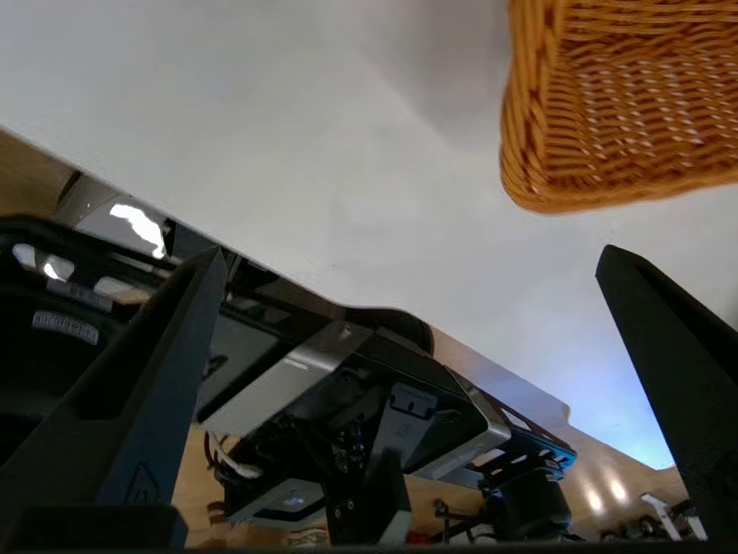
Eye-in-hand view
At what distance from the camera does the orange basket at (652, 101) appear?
9.3 inches
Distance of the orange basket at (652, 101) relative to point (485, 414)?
17.6 inches
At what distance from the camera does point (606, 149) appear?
8.8 inches
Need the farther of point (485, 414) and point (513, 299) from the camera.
point (485, 414)
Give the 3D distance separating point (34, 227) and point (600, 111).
12.4 inches
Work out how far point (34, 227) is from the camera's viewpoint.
11.5 inches
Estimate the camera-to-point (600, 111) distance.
9.1 inches
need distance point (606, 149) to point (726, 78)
3.3 inches
